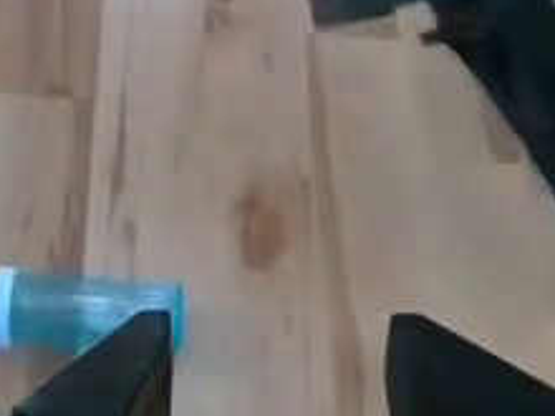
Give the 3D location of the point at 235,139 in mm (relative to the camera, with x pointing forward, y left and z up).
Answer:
(326, 17, 27)

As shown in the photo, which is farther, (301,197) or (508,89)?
(301,197)

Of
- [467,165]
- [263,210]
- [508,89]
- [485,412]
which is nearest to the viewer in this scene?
[485,412]

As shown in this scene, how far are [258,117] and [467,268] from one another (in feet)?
0.332

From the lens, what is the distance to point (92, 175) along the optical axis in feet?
1.007

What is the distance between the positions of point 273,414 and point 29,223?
11.1 cm

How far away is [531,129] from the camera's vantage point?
24.7cm

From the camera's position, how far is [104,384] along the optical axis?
0.079 metres

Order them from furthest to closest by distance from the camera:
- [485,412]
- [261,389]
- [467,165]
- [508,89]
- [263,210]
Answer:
1. [467,165]
2. [263,210]
3. [261,389]
4. [508,89]
5. [485,412]

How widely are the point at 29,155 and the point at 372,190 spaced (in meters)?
0.134

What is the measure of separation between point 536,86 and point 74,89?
0.177m

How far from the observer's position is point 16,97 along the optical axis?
31.8 centimetres

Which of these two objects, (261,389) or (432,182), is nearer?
(261,389)

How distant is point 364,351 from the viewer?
0.291 meters

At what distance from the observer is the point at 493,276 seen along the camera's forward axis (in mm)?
315

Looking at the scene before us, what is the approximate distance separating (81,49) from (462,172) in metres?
0.164

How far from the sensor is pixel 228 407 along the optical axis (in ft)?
0.894

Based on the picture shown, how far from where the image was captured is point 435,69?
1.188 feet

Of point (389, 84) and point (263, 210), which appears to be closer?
point (263, 210)

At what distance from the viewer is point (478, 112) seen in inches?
13.93

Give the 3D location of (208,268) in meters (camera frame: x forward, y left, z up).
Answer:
(0.296, 0.026, -0.022)

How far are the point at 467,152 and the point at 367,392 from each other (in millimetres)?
114

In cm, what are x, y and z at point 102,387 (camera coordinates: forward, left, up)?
(7.9, 1.7, -1.8)
